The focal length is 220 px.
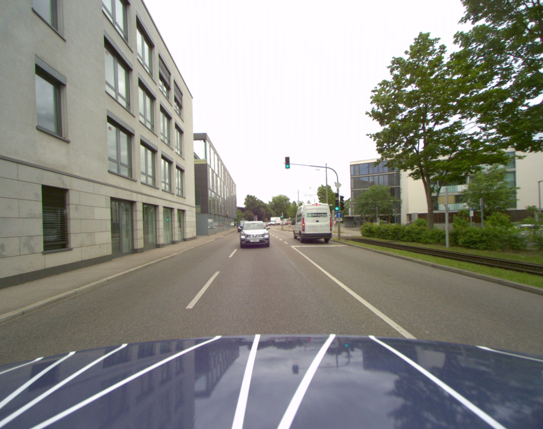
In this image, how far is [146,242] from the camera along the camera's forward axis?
543 inches

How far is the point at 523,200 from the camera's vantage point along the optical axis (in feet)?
106

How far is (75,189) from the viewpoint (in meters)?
7.43

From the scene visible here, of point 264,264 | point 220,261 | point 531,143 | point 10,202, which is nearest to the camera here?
point 10,202

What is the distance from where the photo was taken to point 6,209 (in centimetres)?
524

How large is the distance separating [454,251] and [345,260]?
6508 mm

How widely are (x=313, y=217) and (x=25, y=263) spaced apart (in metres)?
13.2

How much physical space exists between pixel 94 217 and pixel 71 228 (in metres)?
1.16

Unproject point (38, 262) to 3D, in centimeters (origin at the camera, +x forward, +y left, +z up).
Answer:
(595, 676, -139)

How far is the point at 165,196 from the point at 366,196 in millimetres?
32037

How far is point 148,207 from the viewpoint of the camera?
511 inches

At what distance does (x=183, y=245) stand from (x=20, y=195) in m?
11.1

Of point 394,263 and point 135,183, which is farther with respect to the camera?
point 135,183

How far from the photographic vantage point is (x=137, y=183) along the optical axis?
37.5 ft

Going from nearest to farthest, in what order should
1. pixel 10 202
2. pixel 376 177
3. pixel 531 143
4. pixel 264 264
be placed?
pixel 10 202 < pixel 264 264 < pixel 531 143 < pixel 376 177

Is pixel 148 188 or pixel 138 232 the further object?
pixel 148 188

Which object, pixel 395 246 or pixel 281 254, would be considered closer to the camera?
pixel 281 254

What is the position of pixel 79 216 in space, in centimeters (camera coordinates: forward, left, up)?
(752, 690, -6)

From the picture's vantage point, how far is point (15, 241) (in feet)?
17.6

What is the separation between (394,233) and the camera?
56.0ft

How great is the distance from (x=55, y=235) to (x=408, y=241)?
1863 centimetres

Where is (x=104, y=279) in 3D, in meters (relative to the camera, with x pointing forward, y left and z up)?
(6.52, 5.23, -2.02)

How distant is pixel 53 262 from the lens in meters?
6.40
